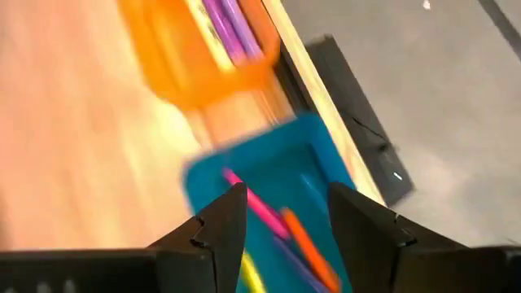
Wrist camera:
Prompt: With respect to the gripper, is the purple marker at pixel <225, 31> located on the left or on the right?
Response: left

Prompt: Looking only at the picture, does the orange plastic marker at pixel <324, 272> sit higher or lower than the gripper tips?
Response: lower

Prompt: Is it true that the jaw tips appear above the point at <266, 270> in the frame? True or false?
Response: true

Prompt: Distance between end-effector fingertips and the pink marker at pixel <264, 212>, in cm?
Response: 15cm

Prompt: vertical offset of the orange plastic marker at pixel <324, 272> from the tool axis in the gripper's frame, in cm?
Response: 14cm down

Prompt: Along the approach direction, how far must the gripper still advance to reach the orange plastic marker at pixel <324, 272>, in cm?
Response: 9cm

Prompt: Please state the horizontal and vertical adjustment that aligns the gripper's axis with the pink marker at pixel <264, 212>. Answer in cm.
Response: 1cm left, then 9cm down

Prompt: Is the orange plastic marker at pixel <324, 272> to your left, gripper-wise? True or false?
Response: false

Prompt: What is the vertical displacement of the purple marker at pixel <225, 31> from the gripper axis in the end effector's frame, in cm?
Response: 7cm up

